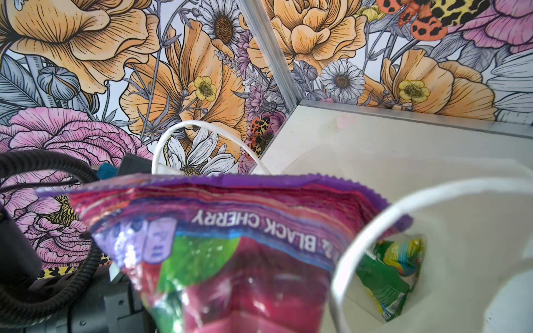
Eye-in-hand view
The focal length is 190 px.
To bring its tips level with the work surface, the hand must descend 31.3 cm.
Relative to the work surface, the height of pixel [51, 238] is 27.8 cm.
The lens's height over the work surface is 40.5 cm.
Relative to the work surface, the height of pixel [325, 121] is 0.0 cm.
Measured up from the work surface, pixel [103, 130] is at 33.7 cm.
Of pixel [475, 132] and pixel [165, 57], pixel [165, 57] is higher.
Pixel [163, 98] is 29.7 cm above the work surface.
